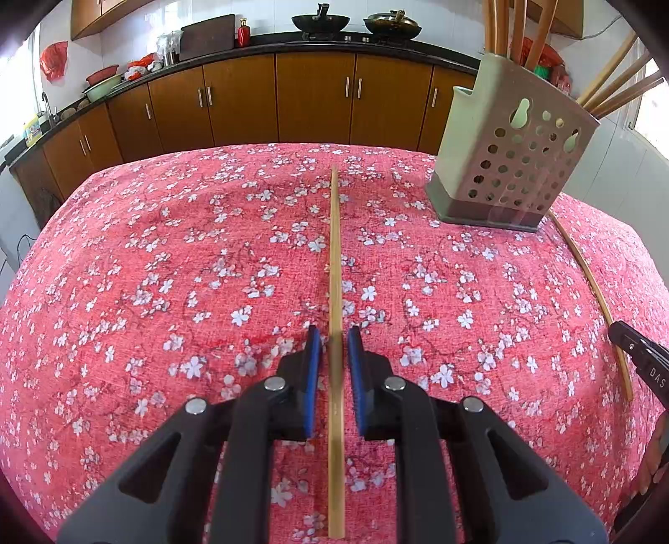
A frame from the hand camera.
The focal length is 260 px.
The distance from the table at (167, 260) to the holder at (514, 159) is 26.3 cm.
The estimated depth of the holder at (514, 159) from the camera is 14.3 cm.
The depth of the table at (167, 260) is 15.3 cm.
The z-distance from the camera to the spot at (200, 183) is 21.3 cm.
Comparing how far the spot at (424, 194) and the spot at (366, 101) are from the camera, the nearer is the spot at (424, 194).
